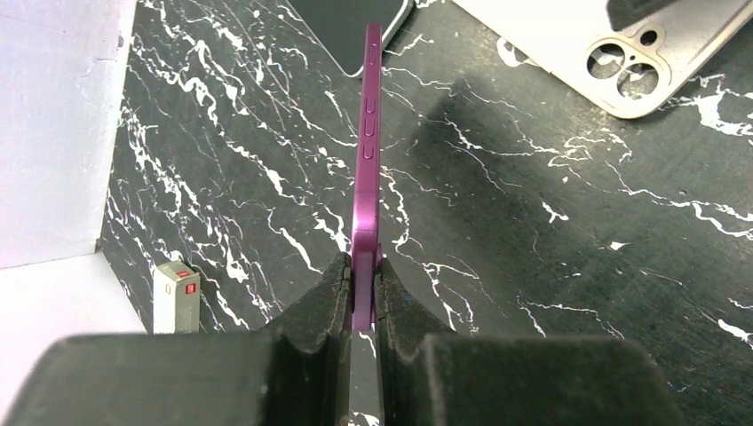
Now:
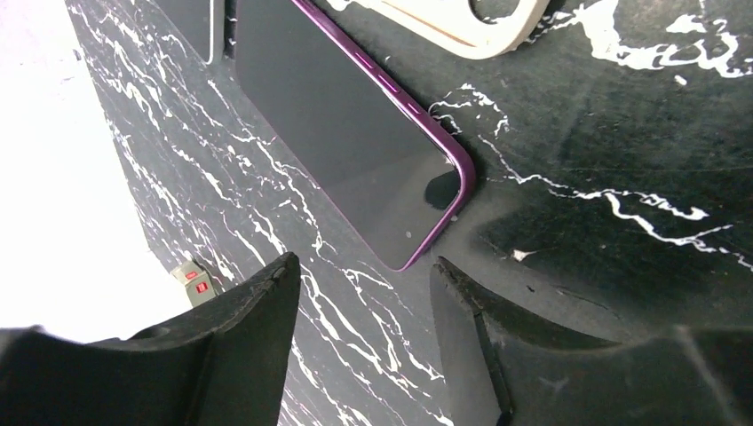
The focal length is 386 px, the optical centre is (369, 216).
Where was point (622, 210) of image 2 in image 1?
[702, 215]
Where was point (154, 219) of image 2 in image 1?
[134, 215]
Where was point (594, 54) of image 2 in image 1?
[702, 122]
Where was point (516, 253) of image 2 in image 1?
[613, 244]
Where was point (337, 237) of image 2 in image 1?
[430, 234]
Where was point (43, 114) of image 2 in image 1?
[60, 82]
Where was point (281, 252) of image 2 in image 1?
[343, 249]
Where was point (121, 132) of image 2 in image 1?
[141, 121]
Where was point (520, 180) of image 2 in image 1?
[631, 193]
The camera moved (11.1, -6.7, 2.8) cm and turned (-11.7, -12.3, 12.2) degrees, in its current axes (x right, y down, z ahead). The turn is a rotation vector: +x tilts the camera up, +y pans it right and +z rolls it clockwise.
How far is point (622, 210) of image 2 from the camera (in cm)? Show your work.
Match in image 1: (702, 215)
Lens distortion: small
Without the rotation = (702, 215) rotated by (11.7, 12.3, -12.2) degrees = (885, 19)
Parallax in x = 885 - 622 = 263 px
Pixels from centre = 885 - 369 = 516 px
Depth = (focal length × move right - pixels from centre × move ahead) / parallax = (386 × 11.1 - 516 × 2.8) / 263 = (4284.6 - 1444.8) / 263 = 2839.8 / 263 = 10.8 cm
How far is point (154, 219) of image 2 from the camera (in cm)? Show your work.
Match in image 1: (134, 215)
Lens distortion: small
Without the rotation = (134, 215) rotated by (11.7, 12.3, -12.2) degrees = (231, 177)
Parallax in x = 231 - 154 = 77 px
Pixels from centre = 231 - 369 = -138 px
Depth = (focal length × move right - pixels from centre × move ahead) / parallax = (386 × 11.1 - (-138) × 2.8) / 77 = (4284.6 - (-386.4)) / 77 = 4671 / 77 = 60.7 cm
